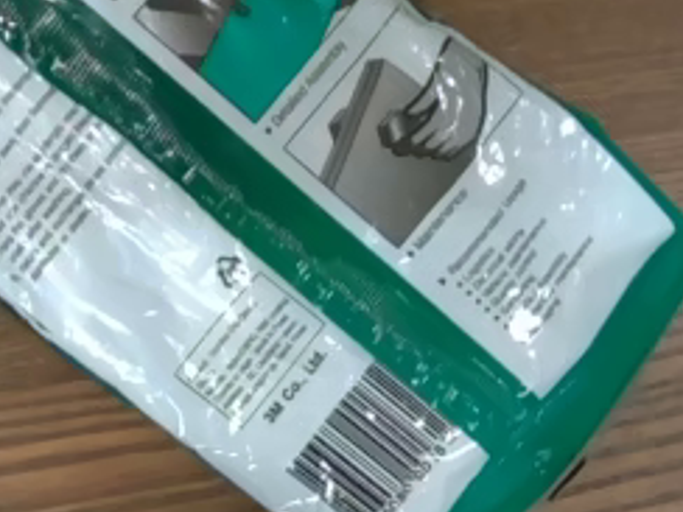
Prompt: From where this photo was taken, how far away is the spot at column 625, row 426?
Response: 291 millimetres

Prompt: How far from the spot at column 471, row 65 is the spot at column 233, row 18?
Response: 60 millimetres

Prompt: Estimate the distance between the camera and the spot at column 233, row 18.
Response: 218 millimetres

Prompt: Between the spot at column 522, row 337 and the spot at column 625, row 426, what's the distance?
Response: 70 millimetres

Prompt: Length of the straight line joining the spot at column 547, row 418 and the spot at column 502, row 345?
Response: 24 millimetres

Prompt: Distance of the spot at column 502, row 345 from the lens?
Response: 242 millimetres

